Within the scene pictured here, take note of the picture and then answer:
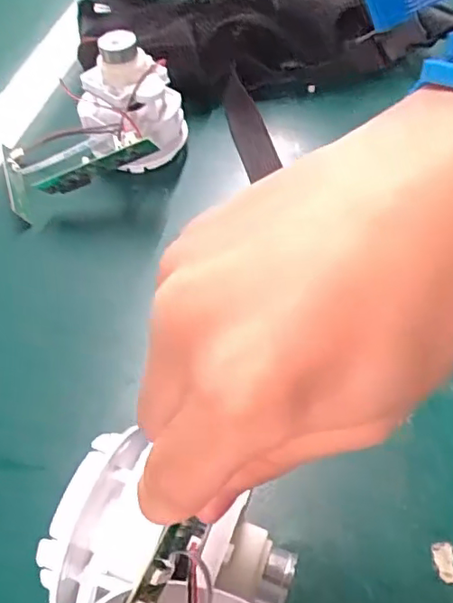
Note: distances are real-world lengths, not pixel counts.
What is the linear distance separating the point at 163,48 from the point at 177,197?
0.131 m

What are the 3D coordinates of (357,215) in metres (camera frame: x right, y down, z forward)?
(0.029, -0.019, 0.126)

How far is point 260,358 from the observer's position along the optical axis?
11.7 centimetres

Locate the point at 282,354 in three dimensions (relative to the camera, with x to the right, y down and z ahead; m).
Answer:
(0.011, 0.011, 0.117)

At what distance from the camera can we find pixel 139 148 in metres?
0.346

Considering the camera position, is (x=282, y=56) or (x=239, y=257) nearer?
(x=239, y=257)

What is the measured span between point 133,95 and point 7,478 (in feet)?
0.759

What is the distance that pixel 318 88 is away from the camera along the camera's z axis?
46.3 cm

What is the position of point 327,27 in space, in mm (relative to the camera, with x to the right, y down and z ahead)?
(78, -214, 445)

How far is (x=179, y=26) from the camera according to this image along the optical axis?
0.432 meters

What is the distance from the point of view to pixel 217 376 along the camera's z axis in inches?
4.60

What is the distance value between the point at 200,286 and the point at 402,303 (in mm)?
44

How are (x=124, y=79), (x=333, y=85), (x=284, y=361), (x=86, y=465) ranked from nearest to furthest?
(x=284, y=361) < (x=86, y=465) < (x=124, y=79) < (x=333, y=85)

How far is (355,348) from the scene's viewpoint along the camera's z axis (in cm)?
12.1

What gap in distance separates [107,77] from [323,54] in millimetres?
182

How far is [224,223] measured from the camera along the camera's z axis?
0.489 ft

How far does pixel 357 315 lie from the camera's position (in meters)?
0.120

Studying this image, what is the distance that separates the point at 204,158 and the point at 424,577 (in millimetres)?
293

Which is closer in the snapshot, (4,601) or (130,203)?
(4,601)

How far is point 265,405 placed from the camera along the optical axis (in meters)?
0.117

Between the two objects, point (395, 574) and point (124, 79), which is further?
point (124, 79)

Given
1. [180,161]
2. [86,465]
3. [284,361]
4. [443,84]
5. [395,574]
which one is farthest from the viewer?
[180,161]

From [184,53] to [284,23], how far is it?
81 mm
